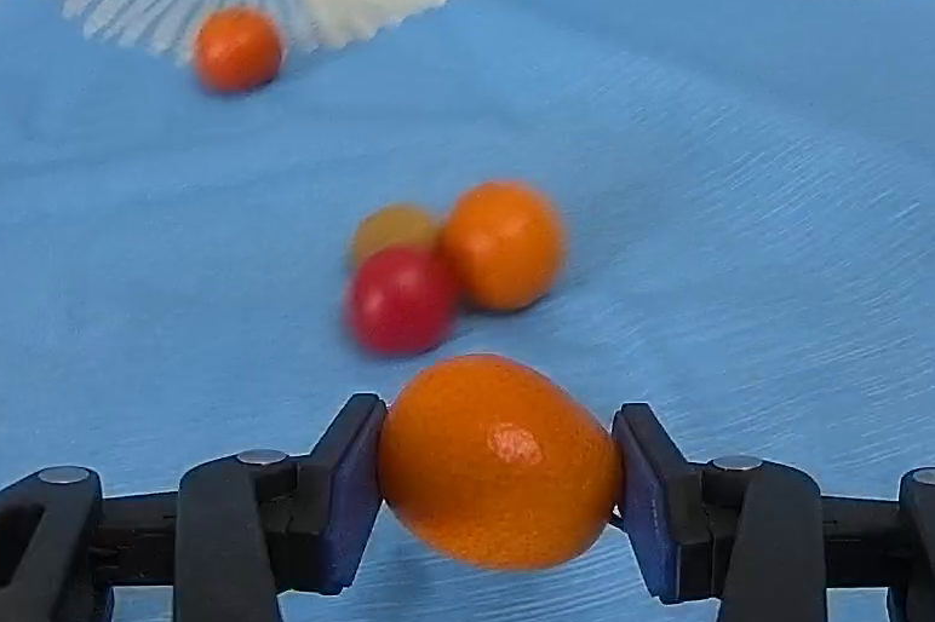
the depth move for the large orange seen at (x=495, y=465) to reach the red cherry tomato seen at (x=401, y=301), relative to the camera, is farther
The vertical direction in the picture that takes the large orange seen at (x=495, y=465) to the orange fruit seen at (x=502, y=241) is up.
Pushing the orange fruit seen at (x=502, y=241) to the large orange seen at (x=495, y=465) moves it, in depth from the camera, closer
